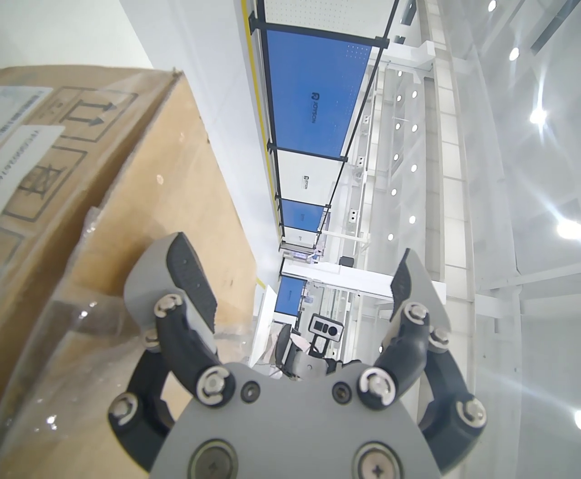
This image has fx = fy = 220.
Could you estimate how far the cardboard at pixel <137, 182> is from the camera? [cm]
Roughly 9.0 centimeters.
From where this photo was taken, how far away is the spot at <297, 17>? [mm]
Its depth is about 1642 millimeters.
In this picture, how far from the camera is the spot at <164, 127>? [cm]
It's 10.0 centimeters away.
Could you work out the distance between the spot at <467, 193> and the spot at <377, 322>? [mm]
Roughly 4273 millimeters.
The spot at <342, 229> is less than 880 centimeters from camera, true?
yes
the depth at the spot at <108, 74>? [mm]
Estimated at 99 millimeters.
